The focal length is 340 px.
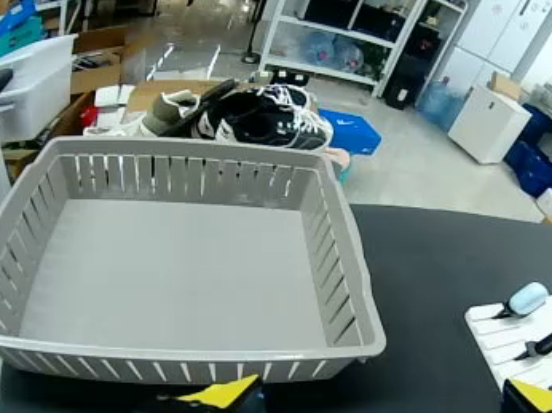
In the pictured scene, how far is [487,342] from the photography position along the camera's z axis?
0.965ft

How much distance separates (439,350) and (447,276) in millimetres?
115

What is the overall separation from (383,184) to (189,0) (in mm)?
2777

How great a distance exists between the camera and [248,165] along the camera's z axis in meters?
0.381

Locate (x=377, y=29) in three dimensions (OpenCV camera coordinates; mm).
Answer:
(798, -1688, 2756)

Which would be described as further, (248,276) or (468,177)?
(468,177)

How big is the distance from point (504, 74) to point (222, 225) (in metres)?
3.695

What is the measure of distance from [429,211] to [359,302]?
301 millimetres

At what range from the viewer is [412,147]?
2.435 m

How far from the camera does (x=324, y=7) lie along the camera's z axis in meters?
2.539

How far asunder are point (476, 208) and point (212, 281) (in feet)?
7.010

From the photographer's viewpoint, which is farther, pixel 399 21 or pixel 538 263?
pixel 399 21

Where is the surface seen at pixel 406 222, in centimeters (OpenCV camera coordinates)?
(18.0, 2.1, 44.5)

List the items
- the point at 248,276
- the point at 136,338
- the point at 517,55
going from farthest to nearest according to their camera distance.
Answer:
the point at 517,55
the point at 248,276
the point at 136,338

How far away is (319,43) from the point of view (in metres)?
2.928

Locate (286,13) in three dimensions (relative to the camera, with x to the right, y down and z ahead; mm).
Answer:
(-46, -1766, 2758)

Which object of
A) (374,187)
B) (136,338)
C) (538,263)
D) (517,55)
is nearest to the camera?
(136,338)

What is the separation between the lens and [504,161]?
108.32 inches

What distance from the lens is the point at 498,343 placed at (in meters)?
0.293

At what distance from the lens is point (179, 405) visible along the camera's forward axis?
0.258 ft

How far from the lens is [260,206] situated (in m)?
0.416

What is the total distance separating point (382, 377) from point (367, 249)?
0.537 feet

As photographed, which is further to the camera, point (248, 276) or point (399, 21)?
point (399, 21)
